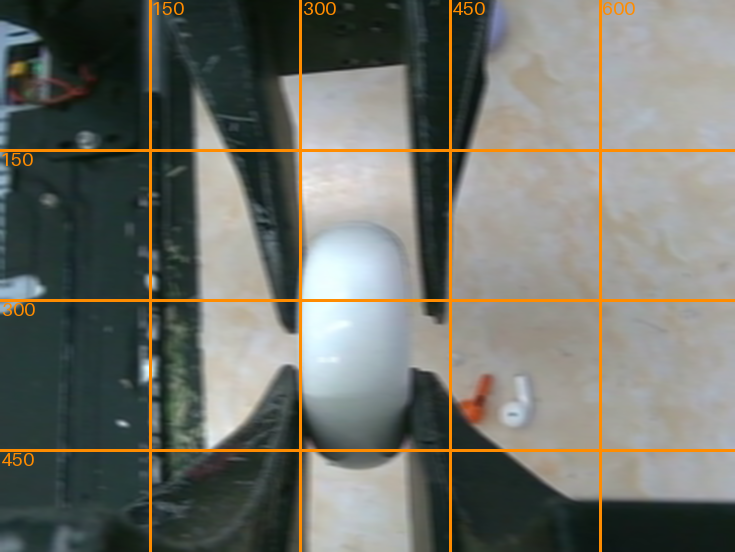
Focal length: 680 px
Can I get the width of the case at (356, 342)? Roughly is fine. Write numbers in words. Two centimetres.
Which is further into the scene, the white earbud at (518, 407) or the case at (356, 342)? The white earbud.
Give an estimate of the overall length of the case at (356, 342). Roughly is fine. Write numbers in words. Five centimetres.
